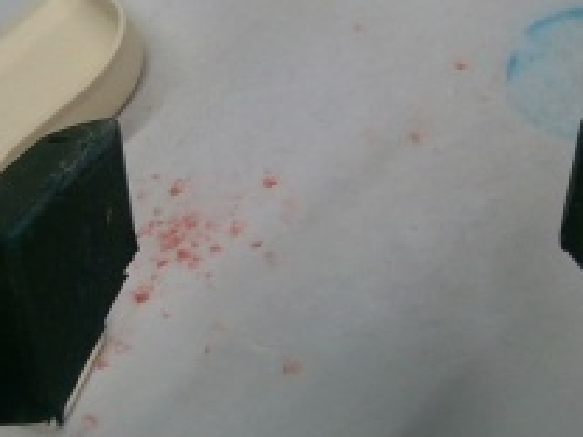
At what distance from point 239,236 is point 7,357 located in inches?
4.09

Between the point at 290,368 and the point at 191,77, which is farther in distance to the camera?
the point at 191,77

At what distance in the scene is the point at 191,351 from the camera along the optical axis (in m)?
0.166

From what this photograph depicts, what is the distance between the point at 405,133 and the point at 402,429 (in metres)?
0.084

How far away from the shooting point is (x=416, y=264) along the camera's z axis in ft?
0.516

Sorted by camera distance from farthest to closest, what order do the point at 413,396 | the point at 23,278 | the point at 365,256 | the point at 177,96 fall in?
the point at 177,96 > the point at 365,256 > the point at 413,396 > the point at 23,278

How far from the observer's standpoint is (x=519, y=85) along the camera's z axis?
0.569 feet

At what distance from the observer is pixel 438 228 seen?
0.526 ft

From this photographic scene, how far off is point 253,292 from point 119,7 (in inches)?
4.88

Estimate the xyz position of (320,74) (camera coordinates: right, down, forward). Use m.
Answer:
(0.010, -0.048, 0.202)

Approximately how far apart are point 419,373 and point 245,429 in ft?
0.146

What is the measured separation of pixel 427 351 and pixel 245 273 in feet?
0.183

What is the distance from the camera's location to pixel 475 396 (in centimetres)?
13.7

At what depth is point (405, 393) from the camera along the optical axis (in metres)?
0.143

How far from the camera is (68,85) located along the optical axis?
0.242 metres

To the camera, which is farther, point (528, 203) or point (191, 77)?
point (191, 77)

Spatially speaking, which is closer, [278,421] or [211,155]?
[278,421]

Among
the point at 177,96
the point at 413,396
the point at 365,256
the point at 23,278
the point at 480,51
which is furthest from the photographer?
the point at 177,96

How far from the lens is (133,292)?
182 millimetres

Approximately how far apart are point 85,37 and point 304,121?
0.116 meters

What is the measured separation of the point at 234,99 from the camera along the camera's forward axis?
0.684ft

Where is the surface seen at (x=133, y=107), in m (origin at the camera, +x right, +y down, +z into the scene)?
(-0.058, -0.041, 0.223)

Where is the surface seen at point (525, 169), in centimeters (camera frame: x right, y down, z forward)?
(6.3, -1.3, 16.0)
